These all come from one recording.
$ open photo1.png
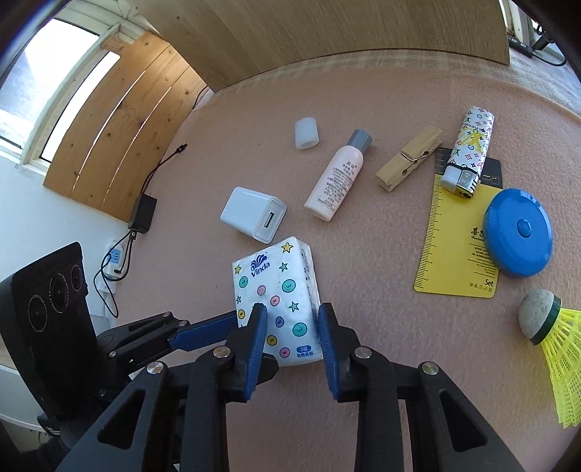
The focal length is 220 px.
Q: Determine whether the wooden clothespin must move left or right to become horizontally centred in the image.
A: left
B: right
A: A
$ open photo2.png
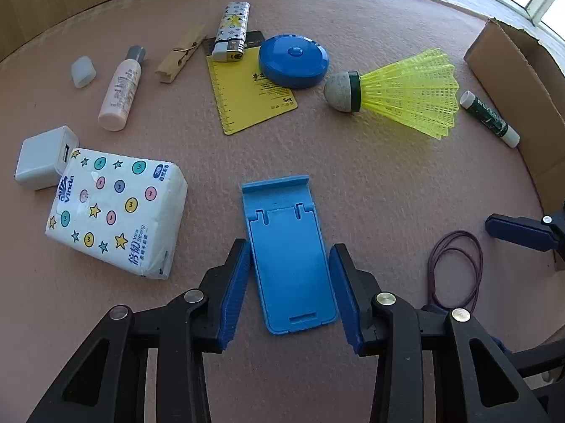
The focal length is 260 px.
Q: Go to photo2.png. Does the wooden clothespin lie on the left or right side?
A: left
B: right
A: A
